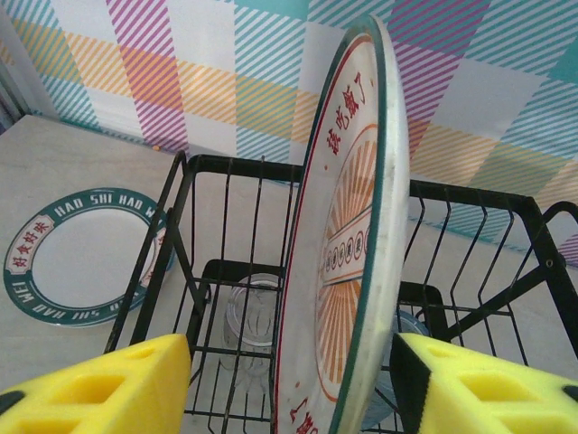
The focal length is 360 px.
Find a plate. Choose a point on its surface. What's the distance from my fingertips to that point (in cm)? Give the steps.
Where the fingertips would meet: at (290, 352), depth ≈ 9.3 cm
Plate: at (69, 262), depth ≈ 45.4 cm
Ahead = object depth - fingertip depth = 45.4 - 9.3 = 36.1 cm
Right of the fingertips ≈ -28.0 cm
Down from the fingertips ≈ 2.2 cm
Total distance = √(ahead² + right² + down²) = √(36.1² + (-28.0)² + 2.2²) = 45.7 cm
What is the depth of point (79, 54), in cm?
52.3
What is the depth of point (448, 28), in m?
0.362
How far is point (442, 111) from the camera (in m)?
0.433
